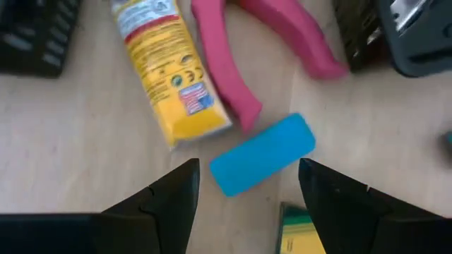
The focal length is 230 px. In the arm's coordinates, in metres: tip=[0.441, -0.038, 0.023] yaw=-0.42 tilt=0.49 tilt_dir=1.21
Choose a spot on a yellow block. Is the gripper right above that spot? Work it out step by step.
Yellow block: pixel (169, 70)
Where the gripper would land: (249, 166)
Gap right in the picture ≈ -0.040 m
Gap up in the picture ≈ 0.047 m
Picture right, in the arm's axes = (cos(yaw), sin(yaw)) = (cos(-0.42), sin(-0.42)) = (0.913, -0.408)
Picture up, in the arm's axes = (-sin(yaw), cos(yaw)) = (0.408, 0.913)
Move = gap right × picture right + gap up × picture up = -0.040 × (0.913, -0.408) + 0.047 × (0.408, 0.913) = (-0.017, 0.059) m
Target = tip + move = (0.441, -0.038) + (-0.017, 0.059) = (0.424, 0.021) m
Distance to move = √((-0.017)² + 0.059²) = 0.061 m
Lined up (within 0.02 m)? 0.061 ≥ 0.02, so no
